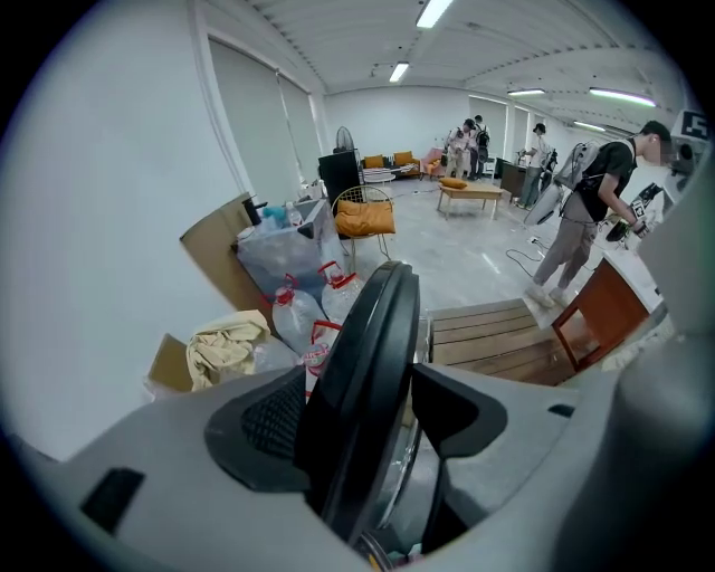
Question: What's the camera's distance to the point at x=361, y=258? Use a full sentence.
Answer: Seen from the camera, the point at x=361, y=258 lies at a depth of 190.8 cm.

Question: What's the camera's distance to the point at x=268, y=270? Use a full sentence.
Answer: Seen from the camera, the point at x=268, y=270 lies at a depth of 95.1 cm.

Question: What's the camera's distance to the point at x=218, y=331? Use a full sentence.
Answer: Seen from the camera, the point at x=218, y=331 lies at a depth of 43.8 cm.

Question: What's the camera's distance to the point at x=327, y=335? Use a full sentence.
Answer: Seen from the camera, the point at x=327, y=335 lies at a depth of 47.7 cm.

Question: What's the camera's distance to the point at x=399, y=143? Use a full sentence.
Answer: Seen from the camera, the point at x=399, y=143 lies at a depth of 407.0 cm.

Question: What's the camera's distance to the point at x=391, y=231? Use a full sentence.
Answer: Seen from the camera, the point at x=391, y=231 lies at a depth of 132.0 cm.

